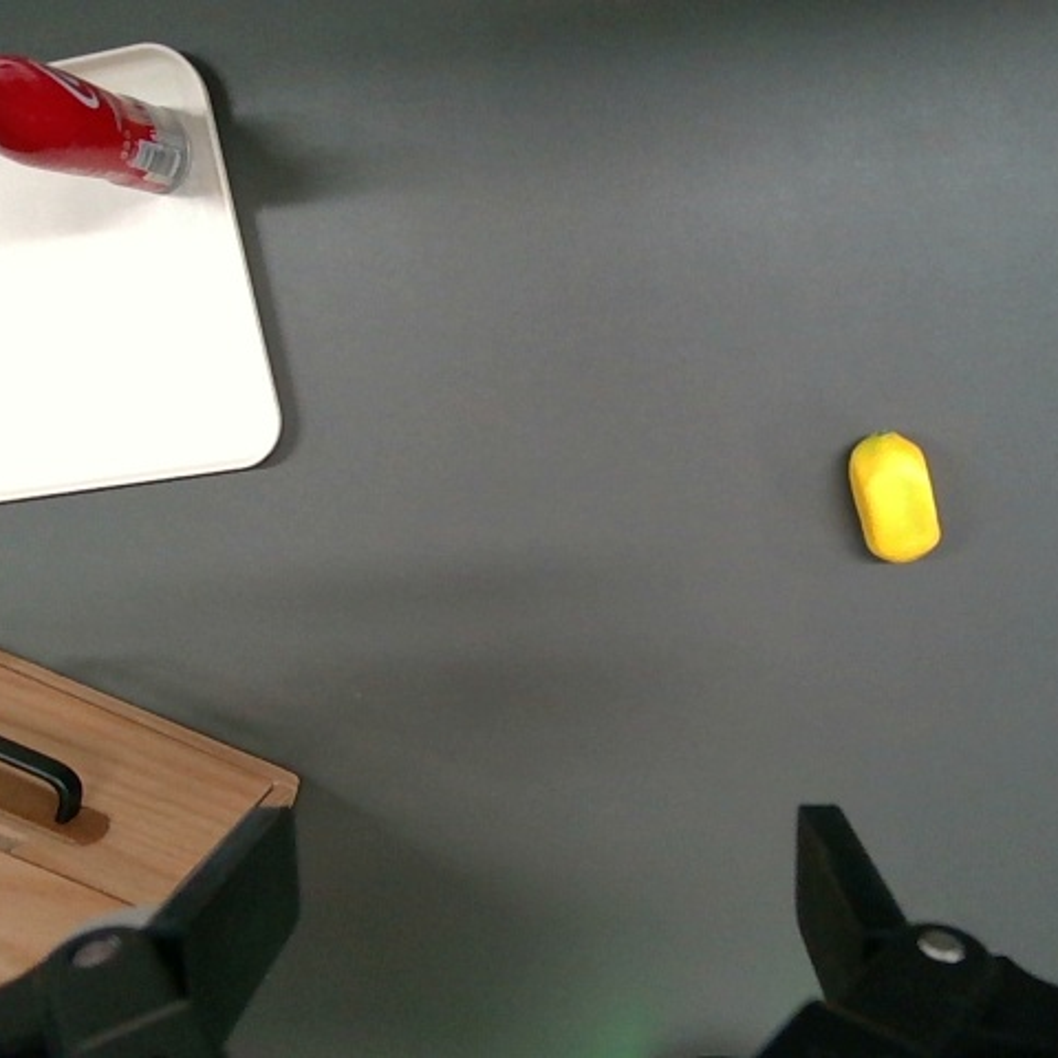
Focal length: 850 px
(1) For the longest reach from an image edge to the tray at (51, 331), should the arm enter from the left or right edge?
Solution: right
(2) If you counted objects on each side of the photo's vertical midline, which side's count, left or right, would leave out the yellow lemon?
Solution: left
